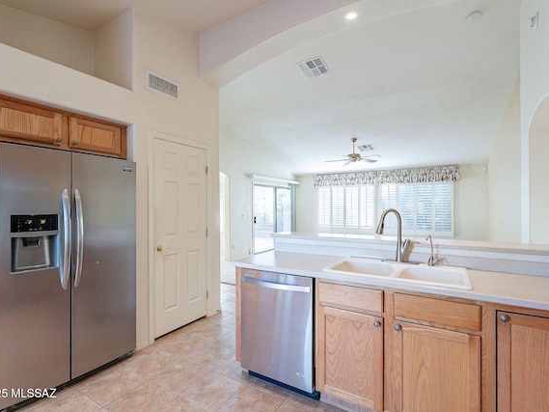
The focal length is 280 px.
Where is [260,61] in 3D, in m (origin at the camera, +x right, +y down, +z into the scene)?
(-0.14, -1.48, 2.82)

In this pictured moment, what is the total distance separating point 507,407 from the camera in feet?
4.17

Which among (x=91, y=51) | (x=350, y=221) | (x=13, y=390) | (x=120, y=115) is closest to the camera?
(x=13, y=390)

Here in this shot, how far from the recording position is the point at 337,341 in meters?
1.69

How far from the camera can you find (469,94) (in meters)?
4.06

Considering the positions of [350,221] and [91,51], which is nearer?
[91,51]

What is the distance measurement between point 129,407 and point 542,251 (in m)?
2.69

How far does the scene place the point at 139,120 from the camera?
250 centimetres

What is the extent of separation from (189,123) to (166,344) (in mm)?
2187

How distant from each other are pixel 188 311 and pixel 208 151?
1.75 meters

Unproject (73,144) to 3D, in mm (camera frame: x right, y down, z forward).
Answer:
(-1514, -466, 2123)

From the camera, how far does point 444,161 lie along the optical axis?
22.3 feet

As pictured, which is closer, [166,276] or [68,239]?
[68,239]

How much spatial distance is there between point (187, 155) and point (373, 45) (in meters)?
2.50

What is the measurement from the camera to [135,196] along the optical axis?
2.39m

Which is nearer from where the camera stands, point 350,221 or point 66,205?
point 66,205

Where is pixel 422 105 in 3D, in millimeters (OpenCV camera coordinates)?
(2399, -1626, 4416)

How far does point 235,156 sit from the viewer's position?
6.29m

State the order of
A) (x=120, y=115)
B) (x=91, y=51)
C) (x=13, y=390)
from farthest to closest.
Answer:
(x=91, y=51), (x=120, y=115), (x=13, y=390)

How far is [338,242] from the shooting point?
2.24 meters

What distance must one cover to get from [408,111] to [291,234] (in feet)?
11.6

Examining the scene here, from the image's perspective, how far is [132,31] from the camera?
248 cm

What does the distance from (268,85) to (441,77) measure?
7.90ft
